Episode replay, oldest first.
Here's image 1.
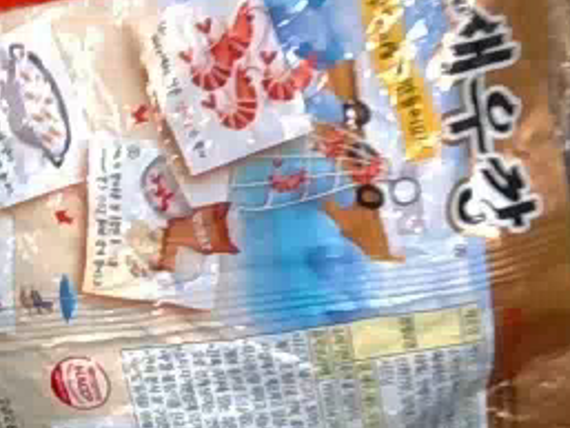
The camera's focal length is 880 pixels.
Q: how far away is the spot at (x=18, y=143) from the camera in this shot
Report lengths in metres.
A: Approximately 0.20 metres
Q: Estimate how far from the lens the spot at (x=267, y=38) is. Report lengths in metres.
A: Approximately 0.19 metres
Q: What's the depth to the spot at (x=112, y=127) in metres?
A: Approximately 0.20 metres
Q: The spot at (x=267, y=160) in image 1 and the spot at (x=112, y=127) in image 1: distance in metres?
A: Approximately 0.04 metres
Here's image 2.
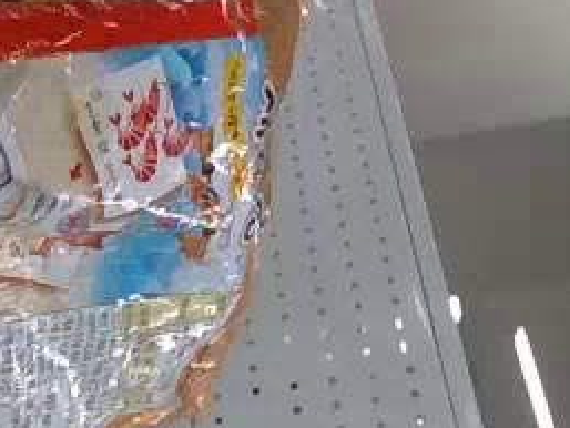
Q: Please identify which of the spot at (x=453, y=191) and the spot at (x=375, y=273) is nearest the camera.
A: The spot at (x=375, y=273)
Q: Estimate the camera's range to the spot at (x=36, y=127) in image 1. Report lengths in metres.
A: Approximately 0.20 metres
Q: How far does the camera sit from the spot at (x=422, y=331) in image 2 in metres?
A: Approximately 0.59 metres
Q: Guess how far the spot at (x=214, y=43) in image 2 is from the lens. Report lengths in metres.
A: Approximately 0.25 metres
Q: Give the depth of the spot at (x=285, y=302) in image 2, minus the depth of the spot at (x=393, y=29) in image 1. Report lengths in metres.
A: 0.41 metres
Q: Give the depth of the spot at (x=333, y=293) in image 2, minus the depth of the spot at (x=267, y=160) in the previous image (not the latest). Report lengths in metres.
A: 0.41 metres
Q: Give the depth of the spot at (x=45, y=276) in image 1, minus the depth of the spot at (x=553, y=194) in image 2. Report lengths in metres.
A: -1.88 metres
